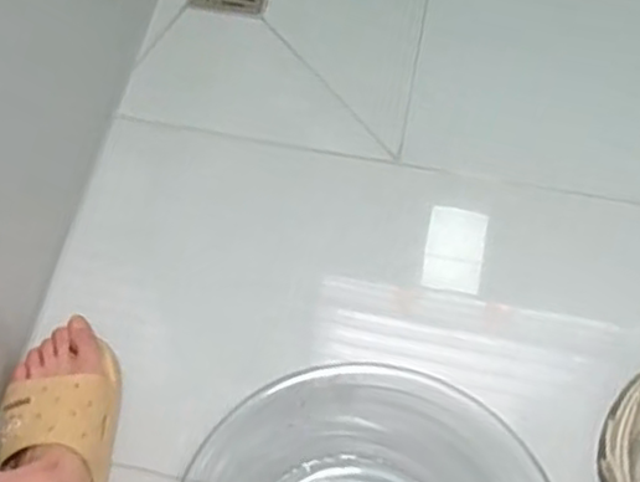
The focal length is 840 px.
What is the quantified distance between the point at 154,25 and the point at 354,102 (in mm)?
283

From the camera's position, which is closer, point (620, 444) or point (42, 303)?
point (620, 444)

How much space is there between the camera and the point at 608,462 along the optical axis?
2.661 feet

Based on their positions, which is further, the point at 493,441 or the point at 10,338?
the point at 10,338

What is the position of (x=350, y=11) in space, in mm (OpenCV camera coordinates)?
(38, -300, 1135)

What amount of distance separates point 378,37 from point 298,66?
0.381 feet

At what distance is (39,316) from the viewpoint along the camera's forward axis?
884 mm

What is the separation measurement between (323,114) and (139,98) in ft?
0.737

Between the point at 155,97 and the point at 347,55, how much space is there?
25.4 cm

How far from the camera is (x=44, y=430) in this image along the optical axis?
743mm

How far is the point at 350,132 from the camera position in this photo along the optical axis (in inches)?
40.41

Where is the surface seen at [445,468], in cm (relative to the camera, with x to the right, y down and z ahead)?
(11.8, 21.6, 80.2)

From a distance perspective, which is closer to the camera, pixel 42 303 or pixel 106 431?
pixel 106 431

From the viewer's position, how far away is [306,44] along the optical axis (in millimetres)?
1105

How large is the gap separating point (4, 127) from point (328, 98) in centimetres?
39.0

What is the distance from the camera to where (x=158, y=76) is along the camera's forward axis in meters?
1.043

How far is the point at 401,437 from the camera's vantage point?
2.658 ft

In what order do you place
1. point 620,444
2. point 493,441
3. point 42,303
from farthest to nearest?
point 42,303 > point 620,444 > point 493,441

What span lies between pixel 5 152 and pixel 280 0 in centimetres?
44.8

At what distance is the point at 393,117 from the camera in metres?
1.045

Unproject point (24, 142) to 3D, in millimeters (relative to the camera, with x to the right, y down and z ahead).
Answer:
(-325, -109, 910)

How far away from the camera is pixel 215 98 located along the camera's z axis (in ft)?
3.396

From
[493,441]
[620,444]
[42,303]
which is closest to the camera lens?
[493,441]
